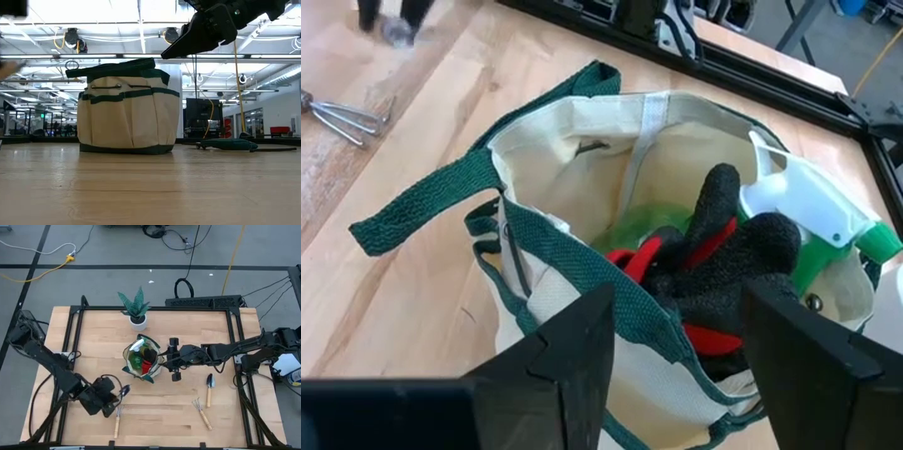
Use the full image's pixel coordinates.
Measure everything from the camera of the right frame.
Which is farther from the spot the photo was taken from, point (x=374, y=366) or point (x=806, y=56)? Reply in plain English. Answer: Looking at point (x=374, y=366) and point (x=806, y=56), the one further back is point (x=806, y=56).
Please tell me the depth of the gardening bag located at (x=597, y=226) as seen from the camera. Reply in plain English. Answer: The depth of the gardening bag located at (x=597, y=226) is 237 millimetres.
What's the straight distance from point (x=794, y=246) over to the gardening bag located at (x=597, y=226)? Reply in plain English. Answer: The real-world distance between point (x=794, y=246) and the gardening bag located at (x=597, y=226) is approximately 113 millimetres.
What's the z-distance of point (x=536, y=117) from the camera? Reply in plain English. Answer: From the viewpoint of this photo, point (x=536, y=117) is 187 millimetres away.
